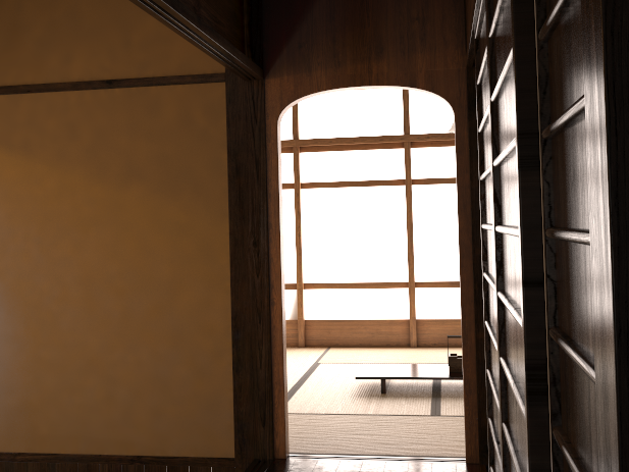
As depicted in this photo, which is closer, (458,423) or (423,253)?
(458,423)

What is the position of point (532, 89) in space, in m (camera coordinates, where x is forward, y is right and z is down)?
(1.80, 0.43, -0.29)

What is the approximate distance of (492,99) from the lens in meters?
2.65

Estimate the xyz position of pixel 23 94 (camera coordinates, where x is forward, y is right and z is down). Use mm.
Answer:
(4964, -1630, -794)

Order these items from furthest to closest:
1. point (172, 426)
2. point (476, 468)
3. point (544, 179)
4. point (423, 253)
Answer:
point (423, 253) > point (172, 426) > point (476, 468) > point (544, 179)

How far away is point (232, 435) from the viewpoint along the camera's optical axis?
4.83m

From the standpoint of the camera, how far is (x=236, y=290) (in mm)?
4805

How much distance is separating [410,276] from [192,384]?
4306 millimetres

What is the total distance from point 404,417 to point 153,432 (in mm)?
1672

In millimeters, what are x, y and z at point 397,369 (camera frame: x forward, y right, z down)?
(6866, 614, 997)

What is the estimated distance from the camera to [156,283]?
488 cm

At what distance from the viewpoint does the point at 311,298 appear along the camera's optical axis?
42.9 ft

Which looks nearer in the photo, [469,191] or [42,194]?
[469,191]

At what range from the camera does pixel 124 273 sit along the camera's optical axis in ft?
16.1

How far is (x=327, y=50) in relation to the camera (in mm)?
4720

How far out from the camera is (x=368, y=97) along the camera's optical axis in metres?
13.2

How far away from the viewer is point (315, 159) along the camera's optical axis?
43.1ft

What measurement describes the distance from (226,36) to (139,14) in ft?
2.52

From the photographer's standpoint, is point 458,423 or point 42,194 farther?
point 458,423

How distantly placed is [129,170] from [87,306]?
30.8 inches

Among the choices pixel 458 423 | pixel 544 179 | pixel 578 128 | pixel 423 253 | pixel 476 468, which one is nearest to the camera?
pixel 578 128

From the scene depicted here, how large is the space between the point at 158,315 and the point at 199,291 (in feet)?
0.87

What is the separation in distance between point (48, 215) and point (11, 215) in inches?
8.7
